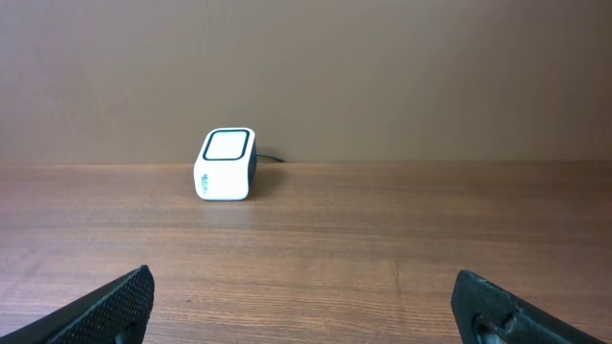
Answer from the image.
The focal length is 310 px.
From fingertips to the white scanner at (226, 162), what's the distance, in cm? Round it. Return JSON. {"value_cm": 43}
